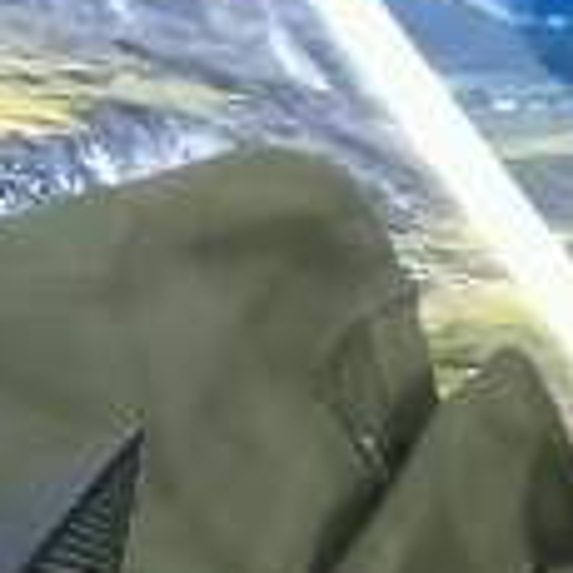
Q: At what distance from the camera does pixel (381,107) appear, in millimetres? Digits only.
A: 594
Q: Guess how far pixel (102,291) is from the lens. (Unit: millimetres) Digits only.
A: 485
Q: Pixel (570,540) is how far from the camera, in millimetres? Digits only.
A: 526
Q: How far are pixel (401,485) and pixel (435,331) from each other, in millimetres? Digits only.
A: 87
Q: distance camera pixel (500,426)
(Unit: millimetres) Digits only.
A: 533
Q: How far is pixel (401,485) from where the picture was taken, in millimetres? Digits only.
A: 496
Q: Give the depth of pixel (435,331) relative to the camera. (Unit: millimetres) Digits only.
A: 553
